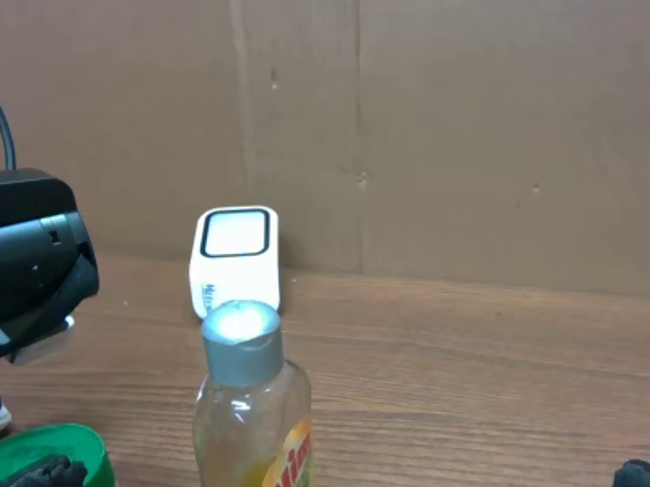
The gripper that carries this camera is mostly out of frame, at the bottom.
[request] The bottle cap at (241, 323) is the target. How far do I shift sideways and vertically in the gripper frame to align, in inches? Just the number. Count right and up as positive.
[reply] [-1.8, -1.0]
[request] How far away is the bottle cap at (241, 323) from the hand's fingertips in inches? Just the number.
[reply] 4.8
